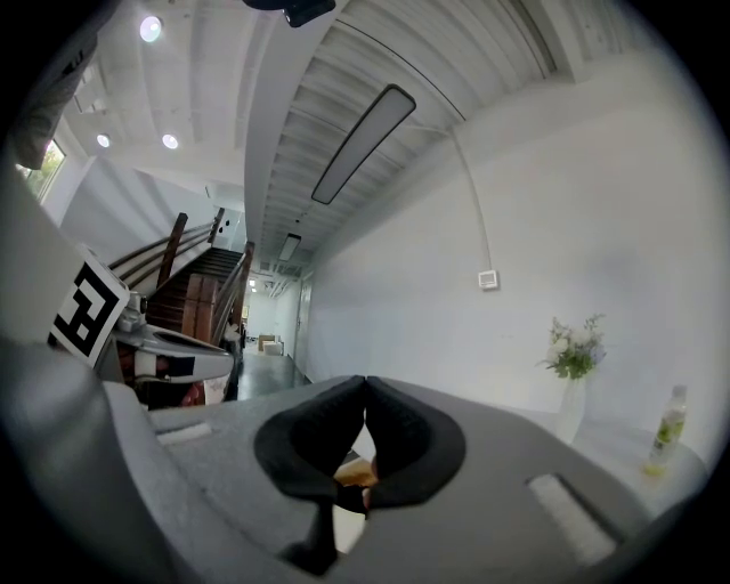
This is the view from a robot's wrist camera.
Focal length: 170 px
1. Looking from the camera, how much further away is the spot at pixel (286, 229) than the spot at pixel (449, 339) (m)?
1.98 m
2. How far apart, point to point, are the spot at pixel (449, 339) and the spot at pixel (237, 236) (m)?
6.40 m
3. Are the camera and the spot at pixel (213, 292) separated by more than 2 m? (Y/N)
N
4. Find the depth of the spot at pixel (330, 187). Report lengths in m.
1.37 m
5. Depth-wise, the spot at pixel (250, 259) or the spot at pixel (333, 298): which comes first?
the spot at pixel (333, 298)
6. Can you measure the spot at pixel (330, 187) to the spot at pixel (333, 298) (m)?
1.46 m
7. Roughly how far is the spot at pixel (213, 292) from the spot at pixel (286, 229) in the actual scene (m)?
2.41 m
8. Give me the range from the camera to the spot at pixel (237, 236). Report lengths in m.
4.73 m
